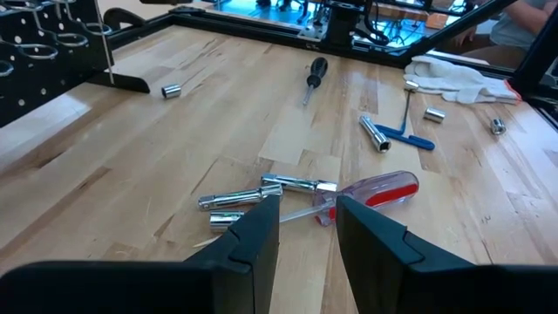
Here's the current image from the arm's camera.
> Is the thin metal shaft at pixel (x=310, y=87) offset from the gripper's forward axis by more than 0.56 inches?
Yes
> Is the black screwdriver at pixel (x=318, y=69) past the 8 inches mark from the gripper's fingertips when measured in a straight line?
Yes
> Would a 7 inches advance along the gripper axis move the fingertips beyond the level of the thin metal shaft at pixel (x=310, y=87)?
No
